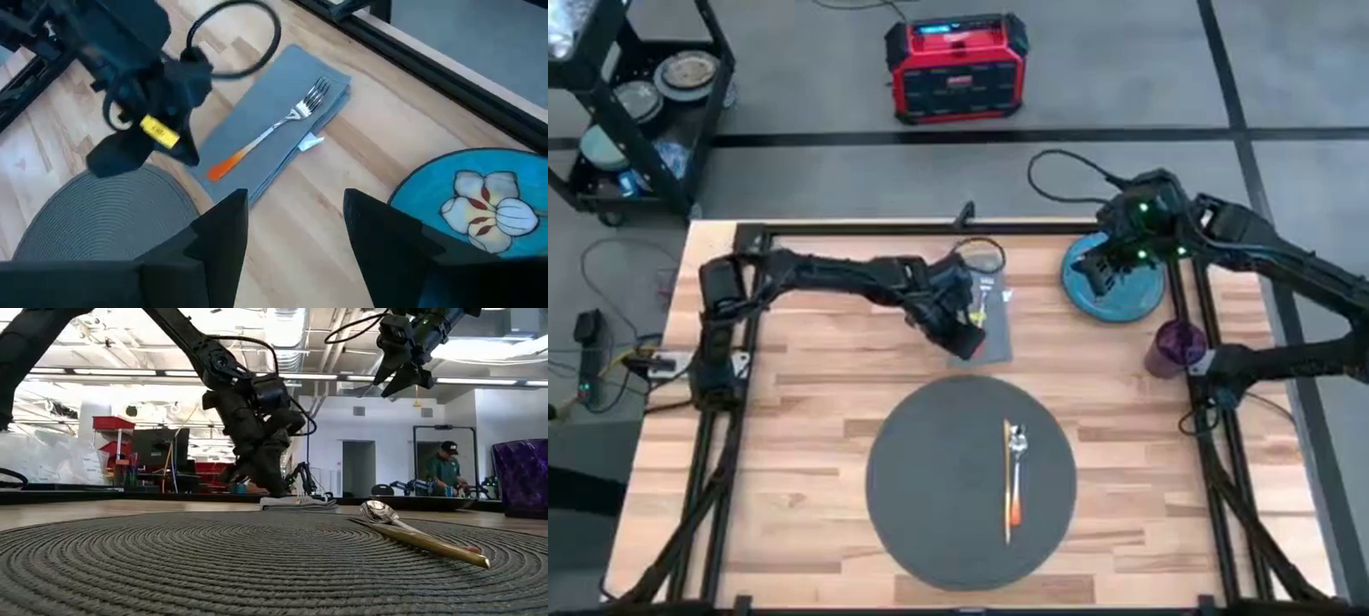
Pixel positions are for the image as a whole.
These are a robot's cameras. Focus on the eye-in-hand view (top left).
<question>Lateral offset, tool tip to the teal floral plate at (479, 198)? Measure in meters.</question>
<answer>Just about 0.197 m right.</answer>
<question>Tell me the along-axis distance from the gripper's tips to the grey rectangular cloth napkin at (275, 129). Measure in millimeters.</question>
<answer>Looks like 267 mm.</answer>
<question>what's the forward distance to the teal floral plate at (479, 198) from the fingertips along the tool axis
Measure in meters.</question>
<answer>Roughly 0.147 m ahead of the tips.</answer>
